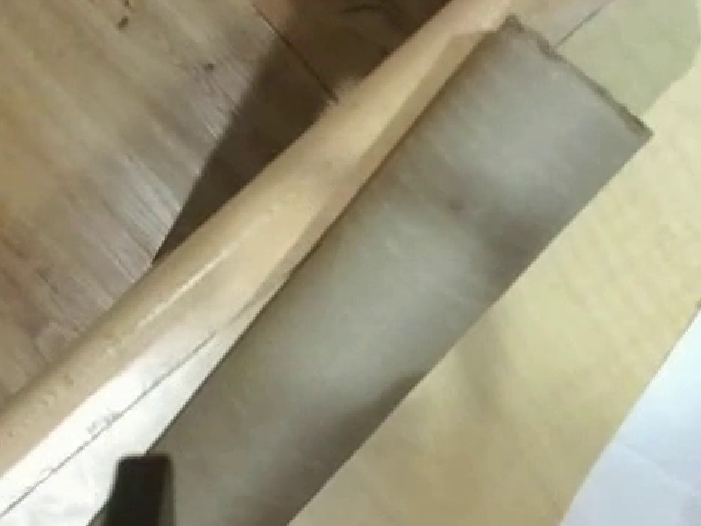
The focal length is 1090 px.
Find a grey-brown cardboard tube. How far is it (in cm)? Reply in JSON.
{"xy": [518, 145], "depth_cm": 24.5}
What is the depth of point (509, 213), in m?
0.254
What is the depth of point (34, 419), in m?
0.336
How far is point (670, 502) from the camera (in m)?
0.314
